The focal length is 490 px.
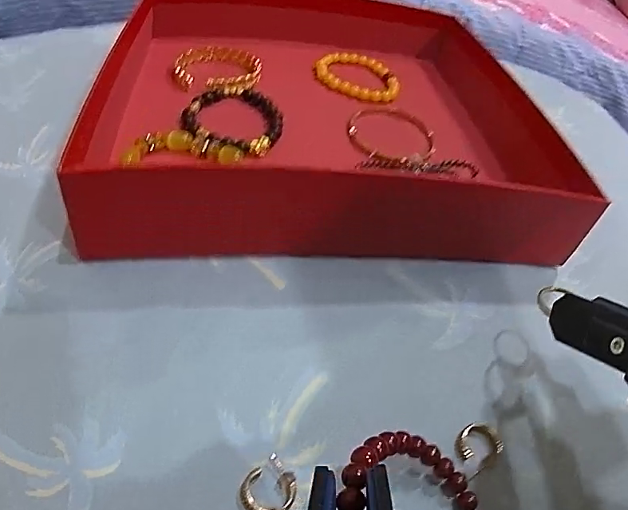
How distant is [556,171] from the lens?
24.7 cm

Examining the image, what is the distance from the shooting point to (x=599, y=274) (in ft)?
0.819

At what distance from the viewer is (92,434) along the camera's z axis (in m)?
0.147

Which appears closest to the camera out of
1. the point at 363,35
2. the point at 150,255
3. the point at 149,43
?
the point at 150,255

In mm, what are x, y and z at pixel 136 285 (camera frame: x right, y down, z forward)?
(-72, 10, 191)

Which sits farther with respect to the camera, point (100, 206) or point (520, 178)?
point (520, 178)

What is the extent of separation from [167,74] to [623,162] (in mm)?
368

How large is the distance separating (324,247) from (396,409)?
7.6 centimetres

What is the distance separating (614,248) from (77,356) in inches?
11.79

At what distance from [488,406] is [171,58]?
30.4 centimetres

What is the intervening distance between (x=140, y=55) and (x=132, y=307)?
20.6cm

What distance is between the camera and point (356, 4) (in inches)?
13.92

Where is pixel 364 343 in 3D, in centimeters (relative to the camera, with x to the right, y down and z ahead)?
(2.0, 3.5, 19.0)

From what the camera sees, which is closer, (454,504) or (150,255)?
(454,504)

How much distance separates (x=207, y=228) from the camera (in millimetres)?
192

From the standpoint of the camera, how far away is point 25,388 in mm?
153

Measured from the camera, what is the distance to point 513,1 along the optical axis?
1.845 feet

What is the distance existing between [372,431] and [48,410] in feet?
0.386

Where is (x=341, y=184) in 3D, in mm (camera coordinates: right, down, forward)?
(10, -27, 184)

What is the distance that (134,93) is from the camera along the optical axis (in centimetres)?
28.6

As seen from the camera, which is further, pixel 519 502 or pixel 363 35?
pixel 363 35

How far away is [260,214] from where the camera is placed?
0.191 metres

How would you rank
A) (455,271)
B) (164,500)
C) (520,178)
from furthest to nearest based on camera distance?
(520,178)
(455,271)
(164,500)
